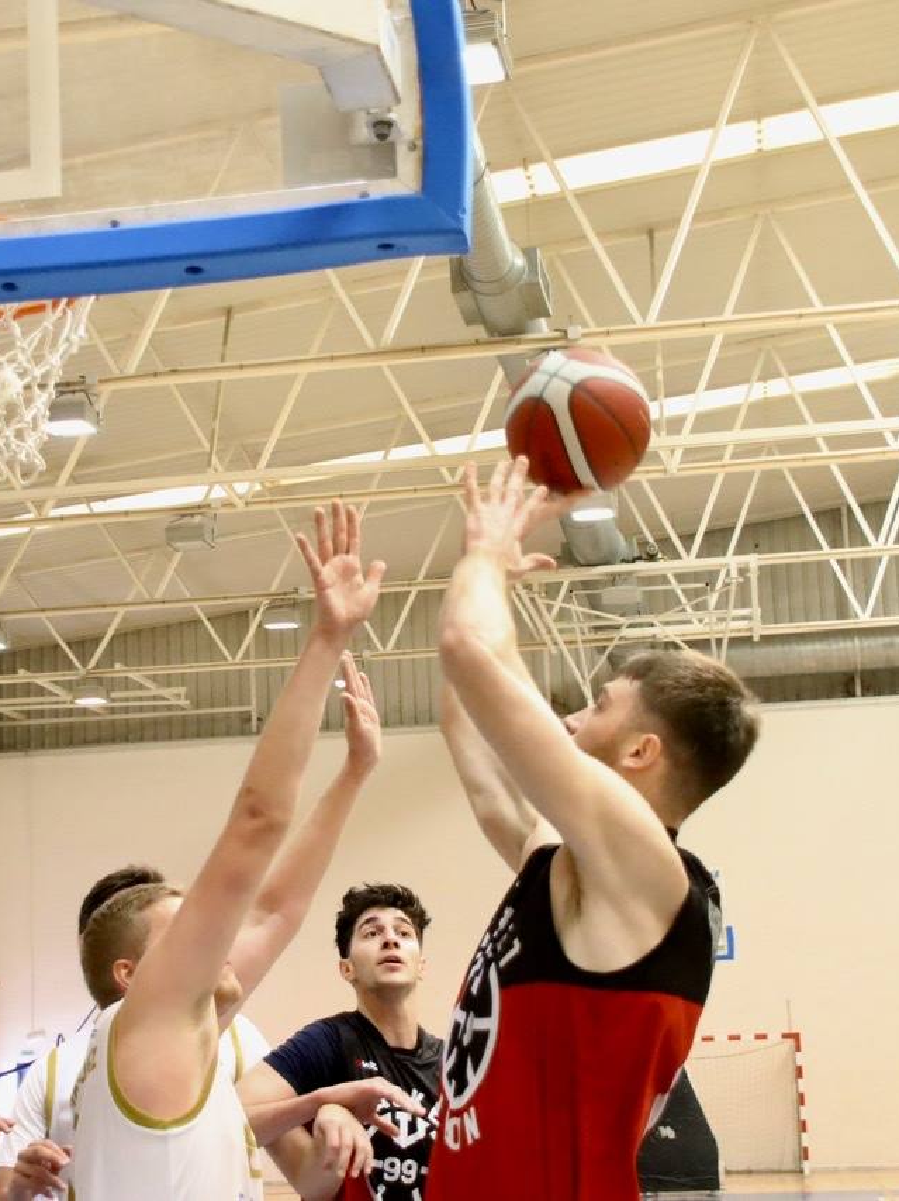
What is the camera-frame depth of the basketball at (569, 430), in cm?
398.8
